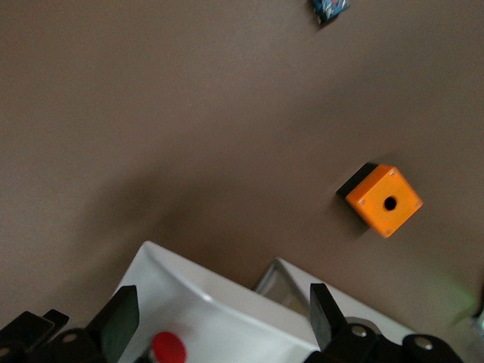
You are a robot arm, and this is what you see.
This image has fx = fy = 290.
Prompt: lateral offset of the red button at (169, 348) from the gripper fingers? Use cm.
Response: 6.0 cm to the left, roughly.

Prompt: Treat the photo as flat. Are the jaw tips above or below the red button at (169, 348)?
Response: In the photo, the jaw tips are above the red button at (169, 348).

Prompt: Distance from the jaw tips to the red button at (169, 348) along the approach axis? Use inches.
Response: Around 4.1 in to go.

